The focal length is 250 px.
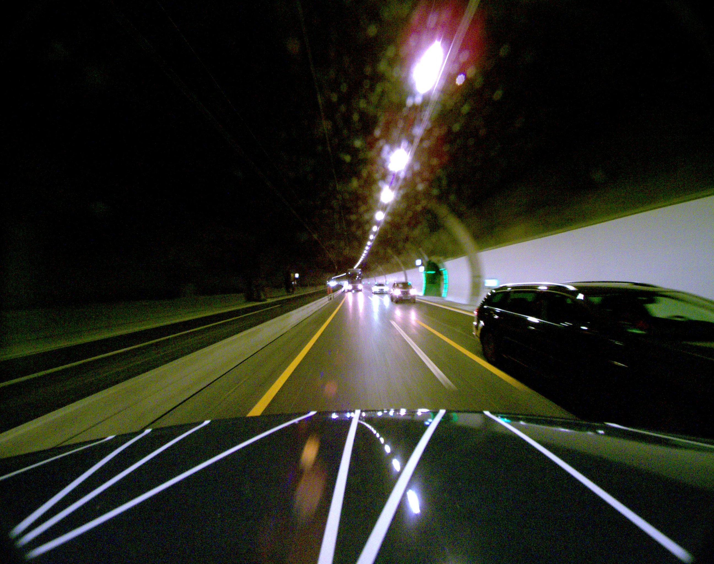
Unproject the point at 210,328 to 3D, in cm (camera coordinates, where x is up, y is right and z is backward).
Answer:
(-175, -596, -1011)

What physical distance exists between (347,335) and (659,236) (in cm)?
797

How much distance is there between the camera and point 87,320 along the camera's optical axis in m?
8.94

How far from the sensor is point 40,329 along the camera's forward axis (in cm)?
766

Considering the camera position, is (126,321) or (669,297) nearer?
(669,297)

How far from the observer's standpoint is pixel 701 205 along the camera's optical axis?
480cm

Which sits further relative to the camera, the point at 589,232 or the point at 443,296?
the point at 443,296

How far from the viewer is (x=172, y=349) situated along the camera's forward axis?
687 centimetres

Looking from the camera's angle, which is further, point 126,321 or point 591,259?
point 126,321

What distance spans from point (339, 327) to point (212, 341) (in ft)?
13.6

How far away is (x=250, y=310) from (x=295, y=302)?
611cm

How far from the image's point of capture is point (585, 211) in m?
7.07

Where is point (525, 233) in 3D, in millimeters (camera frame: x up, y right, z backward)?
(1974, 6426, -9669)

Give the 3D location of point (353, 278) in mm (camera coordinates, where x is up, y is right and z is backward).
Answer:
(1086, -787, -44332)

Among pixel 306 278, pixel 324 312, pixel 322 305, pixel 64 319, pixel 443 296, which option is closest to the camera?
pixel 64 319

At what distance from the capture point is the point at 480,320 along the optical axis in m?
4.83

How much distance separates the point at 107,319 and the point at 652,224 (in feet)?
55.9

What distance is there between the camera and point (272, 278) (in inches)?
1145

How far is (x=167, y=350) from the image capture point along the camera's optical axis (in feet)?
21.9

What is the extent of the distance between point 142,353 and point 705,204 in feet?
41.8

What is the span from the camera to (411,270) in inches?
1205

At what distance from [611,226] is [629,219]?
474mm

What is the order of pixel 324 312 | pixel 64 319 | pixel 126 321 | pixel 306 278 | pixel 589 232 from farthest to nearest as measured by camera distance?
pixel 306 278 → pixel 324 312 → pixel 126 321 → pixel 64 319 → pixel 589 232
